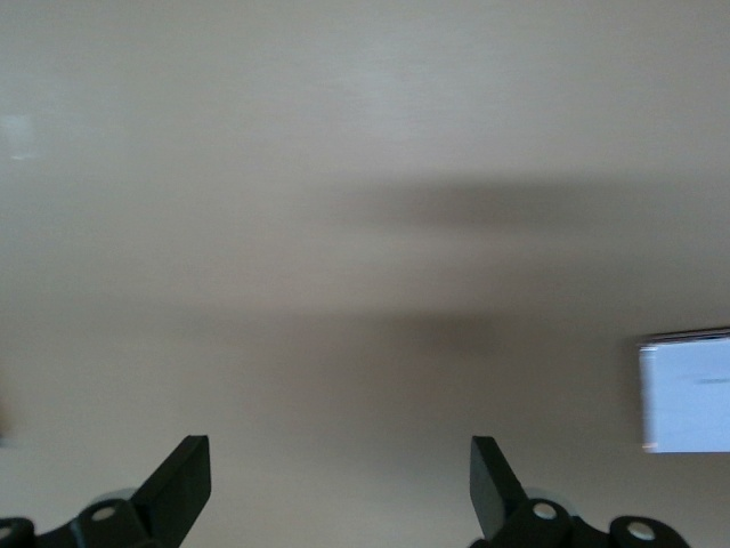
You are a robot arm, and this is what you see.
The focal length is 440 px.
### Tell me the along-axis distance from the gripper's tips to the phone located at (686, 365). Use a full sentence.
Along the tool axis, the phone located at (686, 365) sits beyond the tool tip by 4.7 inches.

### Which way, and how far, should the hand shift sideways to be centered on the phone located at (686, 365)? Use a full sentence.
Measured left/right from the fingertips, the phone located at (686, 365) sits 8.5 inches to the right.

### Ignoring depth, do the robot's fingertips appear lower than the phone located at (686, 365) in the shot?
Yes.

